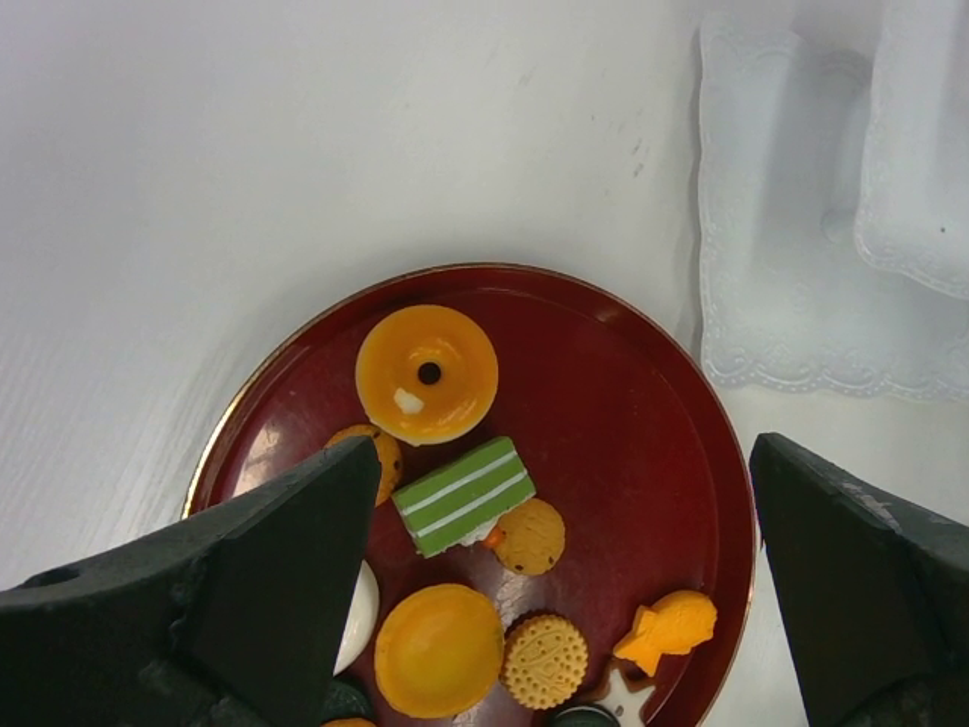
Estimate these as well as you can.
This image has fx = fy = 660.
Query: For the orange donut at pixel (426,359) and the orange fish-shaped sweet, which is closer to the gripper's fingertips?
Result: the orange donut
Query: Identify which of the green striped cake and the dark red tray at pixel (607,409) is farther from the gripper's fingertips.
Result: the dark red tray
